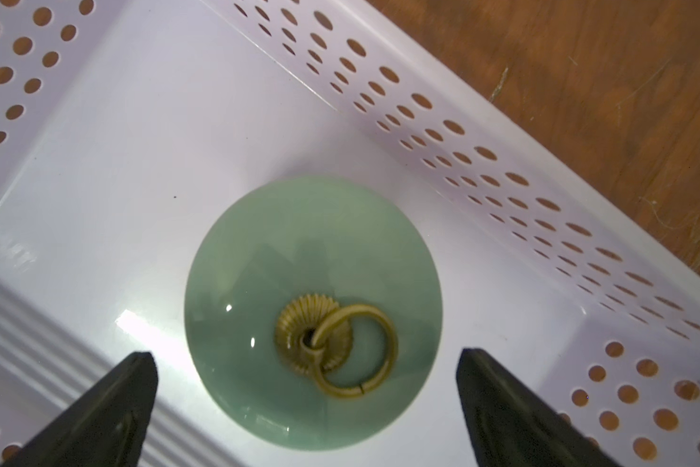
In which lateral direction, left or right, does the basket at column 161, row 39 sit relative to the gripper?
Answer:
left
What distance along the pointing axis separates the jaws from the basket at column 161, row 39? In inches, please. Round it.
Answer:
5 inches
For the hand to aim right at the basket at column 161, row 39, up or down according to its camera?
Answer:
up
